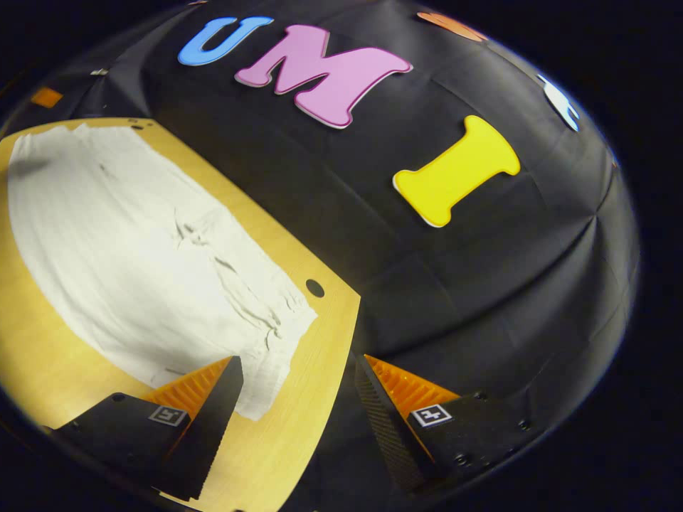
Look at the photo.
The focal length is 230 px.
* **pixel (432,231) depth estimate (inches):** 21
* **pixel (321,123) depth estimate (inches):** 17
* **distance from camera to pixel (230,203) (inches):** 20
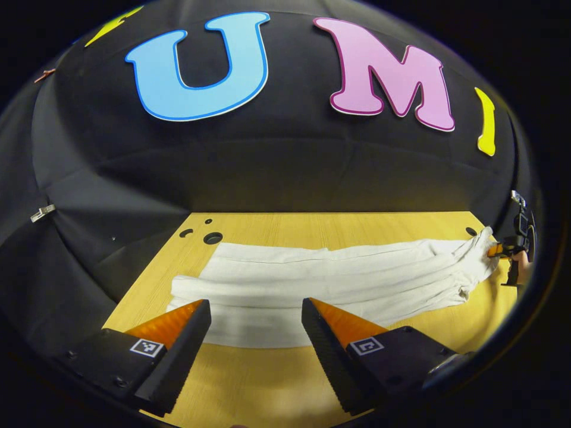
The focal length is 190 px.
* **pixel (338,258) depth estimate (inches):** 16
* **pixel (368,166) depth estimate (inches):** 17
* **distance from camera to pixel (217,133) (inches):** 14
